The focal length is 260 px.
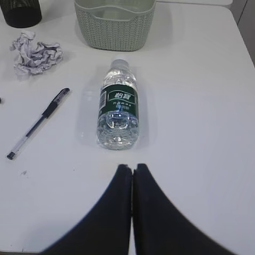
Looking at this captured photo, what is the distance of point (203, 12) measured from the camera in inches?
25.39

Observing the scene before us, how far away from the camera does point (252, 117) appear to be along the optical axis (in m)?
0.436

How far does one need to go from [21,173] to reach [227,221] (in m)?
0.276

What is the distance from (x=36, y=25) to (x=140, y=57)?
24.9 cm

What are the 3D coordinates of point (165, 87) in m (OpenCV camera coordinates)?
(0.070, -0.074, 0.476)

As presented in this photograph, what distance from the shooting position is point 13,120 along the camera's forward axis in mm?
416

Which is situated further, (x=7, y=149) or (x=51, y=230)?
(x=7, y=149)

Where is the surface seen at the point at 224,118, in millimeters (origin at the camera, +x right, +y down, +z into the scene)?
(163, -16, 435)

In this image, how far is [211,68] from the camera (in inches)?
20.16

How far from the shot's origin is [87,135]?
0.404 metres

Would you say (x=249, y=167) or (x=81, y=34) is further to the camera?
(x=81, y=34)

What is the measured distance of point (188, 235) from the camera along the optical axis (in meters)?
0.067

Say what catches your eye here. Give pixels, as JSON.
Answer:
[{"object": "water bottle", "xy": [117, 105]}]

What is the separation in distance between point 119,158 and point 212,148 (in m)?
0.143

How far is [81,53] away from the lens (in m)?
0.526

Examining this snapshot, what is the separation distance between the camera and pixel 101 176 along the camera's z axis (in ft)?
1.192

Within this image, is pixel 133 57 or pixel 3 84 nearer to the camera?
pixel 3 84

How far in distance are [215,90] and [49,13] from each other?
0.421m
